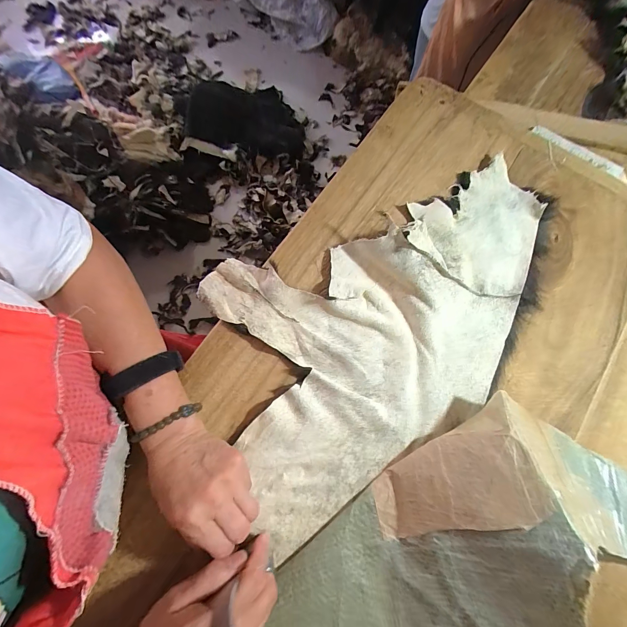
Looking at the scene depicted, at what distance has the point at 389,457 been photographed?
0.349m

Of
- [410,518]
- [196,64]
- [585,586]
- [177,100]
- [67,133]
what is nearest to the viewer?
[585,586]

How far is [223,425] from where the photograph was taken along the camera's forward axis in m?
0.358

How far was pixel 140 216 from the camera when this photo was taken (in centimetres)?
128.1

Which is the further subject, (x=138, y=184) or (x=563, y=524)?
(x=138, y=184)

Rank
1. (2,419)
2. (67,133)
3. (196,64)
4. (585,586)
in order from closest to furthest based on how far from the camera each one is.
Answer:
1. (2,419)
2. (585,586)
3. (67,133)
4. (196,64)

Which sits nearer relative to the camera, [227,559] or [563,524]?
[563,524]

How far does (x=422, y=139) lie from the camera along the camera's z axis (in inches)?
18.60

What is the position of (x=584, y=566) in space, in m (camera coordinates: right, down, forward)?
(0.203, 0.190, 0.234)

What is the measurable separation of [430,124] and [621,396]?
0.451m

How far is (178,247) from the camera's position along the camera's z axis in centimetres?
141.1

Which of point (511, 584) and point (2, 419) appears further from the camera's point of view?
point (511, 584)

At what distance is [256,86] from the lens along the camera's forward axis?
1686mm

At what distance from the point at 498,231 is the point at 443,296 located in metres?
0.137

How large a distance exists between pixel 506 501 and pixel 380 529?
126mm

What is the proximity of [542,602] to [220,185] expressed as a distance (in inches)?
66.94

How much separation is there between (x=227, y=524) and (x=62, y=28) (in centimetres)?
260.3

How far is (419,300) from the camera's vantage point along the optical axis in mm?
375

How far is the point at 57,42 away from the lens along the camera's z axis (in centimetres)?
167.0

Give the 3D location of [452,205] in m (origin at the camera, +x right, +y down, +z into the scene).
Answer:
(0.194, -0.151, 0.431)

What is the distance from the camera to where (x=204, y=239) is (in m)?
1.497

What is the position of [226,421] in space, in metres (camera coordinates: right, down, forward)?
(-0.100, 0.124, 0.359)

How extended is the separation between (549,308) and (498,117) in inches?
11.85
